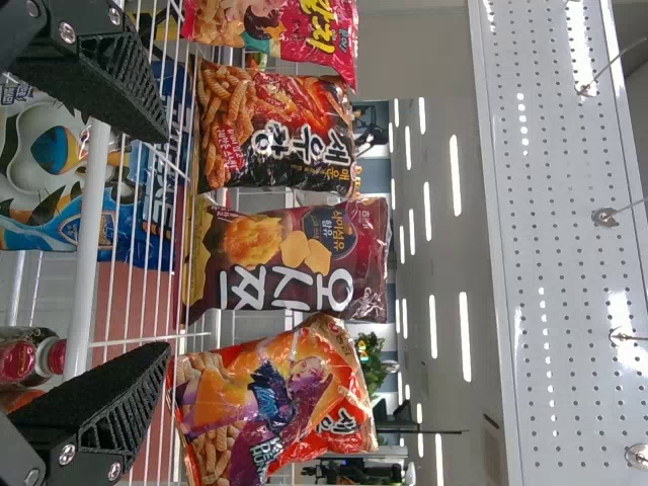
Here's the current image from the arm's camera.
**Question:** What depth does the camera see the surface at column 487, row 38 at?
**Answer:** It's about 55 cm away.

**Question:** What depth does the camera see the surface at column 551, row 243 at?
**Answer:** It's about 49 cm away.

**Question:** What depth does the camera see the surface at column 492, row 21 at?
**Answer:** It's about 55 cm away.

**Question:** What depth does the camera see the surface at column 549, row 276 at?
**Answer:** It's about 48 cm away.

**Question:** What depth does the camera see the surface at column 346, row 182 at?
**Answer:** It's about 52 cm away.

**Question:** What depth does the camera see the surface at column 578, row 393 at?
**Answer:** It's about 46 cm away.

